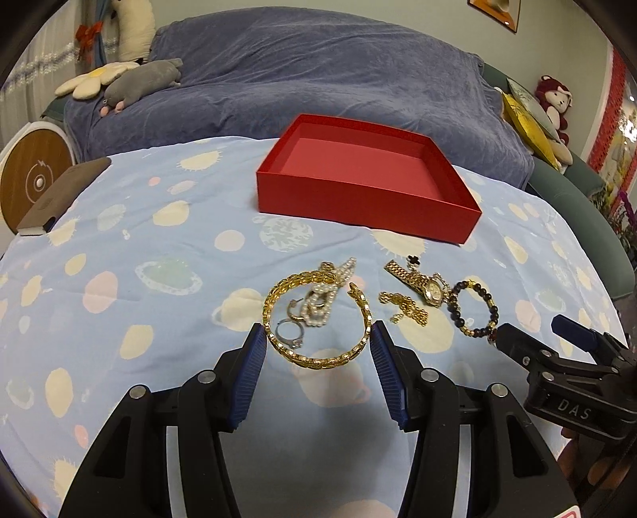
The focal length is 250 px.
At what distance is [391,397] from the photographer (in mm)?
78

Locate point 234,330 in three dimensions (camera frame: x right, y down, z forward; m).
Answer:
(-0.061, 0.044, 0.165)

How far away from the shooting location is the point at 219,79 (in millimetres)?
844

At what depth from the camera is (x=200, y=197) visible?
26.2 cm

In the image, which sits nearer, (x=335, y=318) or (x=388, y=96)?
(x=335, y=318)

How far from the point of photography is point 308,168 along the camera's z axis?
1.080 ft

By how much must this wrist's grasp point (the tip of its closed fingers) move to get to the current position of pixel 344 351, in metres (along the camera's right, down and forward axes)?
(0.018, 0.024, 0.035)

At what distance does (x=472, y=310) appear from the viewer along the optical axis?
20.2cm

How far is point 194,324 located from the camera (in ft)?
0.532

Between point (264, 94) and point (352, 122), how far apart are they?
531 millimetres

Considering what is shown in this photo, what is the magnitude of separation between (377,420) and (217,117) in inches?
35.85

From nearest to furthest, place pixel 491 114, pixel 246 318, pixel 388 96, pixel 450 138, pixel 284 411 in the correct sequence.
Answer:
pixel 284 411
pixel 246 318
pixel 450 138
pixel 388 96
pixel 491 114

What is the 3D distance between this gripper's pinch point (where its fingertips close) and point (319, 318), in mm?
48

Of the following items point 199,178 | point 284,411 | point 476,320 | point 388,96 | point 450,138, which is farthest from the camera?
point 388,96

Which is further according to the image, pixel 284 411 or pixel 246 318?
pixel 246 318

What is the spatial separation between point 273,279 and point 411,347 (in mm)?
122

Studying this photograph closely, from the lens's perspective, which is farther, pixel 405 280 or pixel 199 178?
pixel 199 178

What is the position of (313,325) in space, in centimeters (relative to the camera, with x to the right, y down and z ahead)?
(-0.5, 4.1, 17.5)

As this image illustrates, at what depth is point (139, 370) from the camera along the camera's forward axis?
128mm

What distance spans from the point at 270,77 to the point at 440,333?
1.184m

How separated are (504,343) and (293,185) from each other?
221 mm

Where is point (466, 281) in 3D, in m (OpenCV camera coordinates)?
(0.149, 0.014, 0.220)

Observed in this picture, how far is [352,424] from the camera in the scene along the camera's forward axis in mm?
131

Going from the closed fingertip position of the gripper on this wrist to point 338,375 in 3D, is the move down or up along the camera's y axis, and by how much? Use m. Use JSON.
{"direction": "down", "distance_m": 0.037}

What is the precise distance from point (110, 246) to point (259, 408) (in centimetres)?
22.9

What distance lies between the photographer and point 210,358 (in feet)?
0.484

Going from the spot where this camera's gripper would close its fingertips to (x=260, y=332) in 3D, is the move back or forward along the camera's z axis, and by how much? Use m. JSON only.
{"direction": "back", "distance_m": 0.021}
